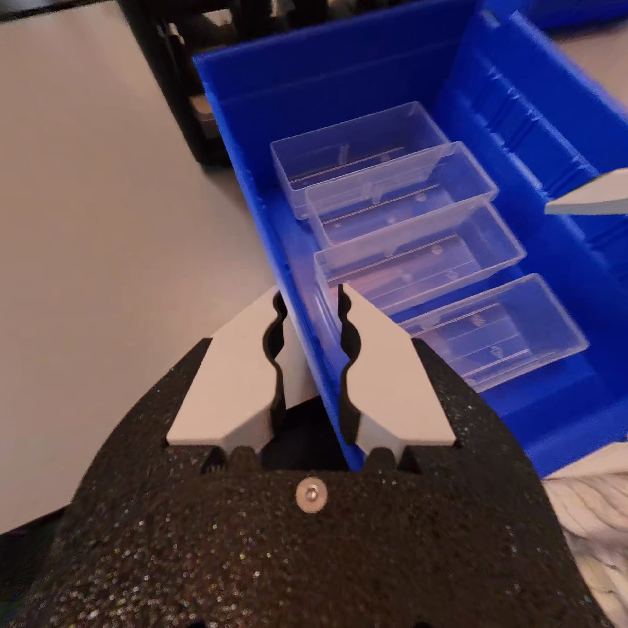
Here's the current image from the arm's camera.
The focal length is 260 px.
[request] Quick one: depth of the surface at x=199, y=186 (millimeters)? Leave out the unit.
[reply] 258
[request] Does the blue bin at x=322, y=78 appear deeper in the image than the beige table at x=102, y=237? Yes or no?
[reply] No.
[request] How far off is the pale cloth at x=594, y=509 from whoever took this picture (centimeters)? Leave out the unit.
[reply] 14.5
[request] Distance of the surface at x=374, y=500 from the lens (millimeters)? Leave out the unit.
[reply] 49
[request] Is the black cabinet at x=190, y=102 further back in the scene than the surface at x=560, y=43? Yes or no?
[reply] No.
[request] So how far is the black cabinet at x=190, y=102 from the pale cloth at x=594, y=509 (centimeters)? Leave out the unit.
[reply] 37.7
